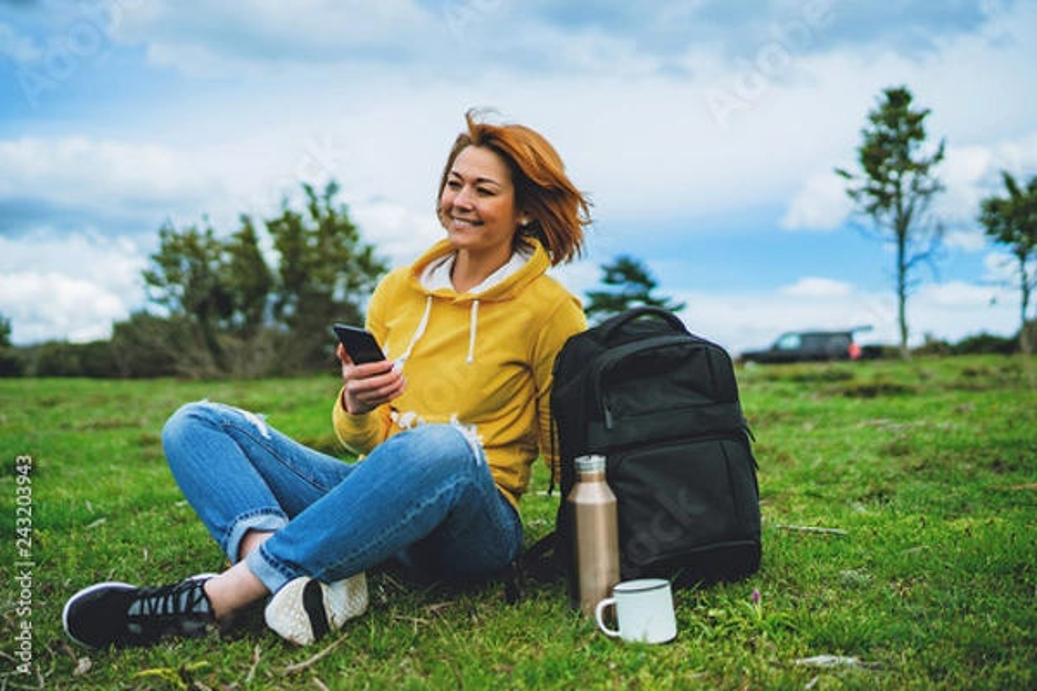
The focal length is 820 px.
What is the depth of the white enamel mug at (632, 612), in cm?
261.7
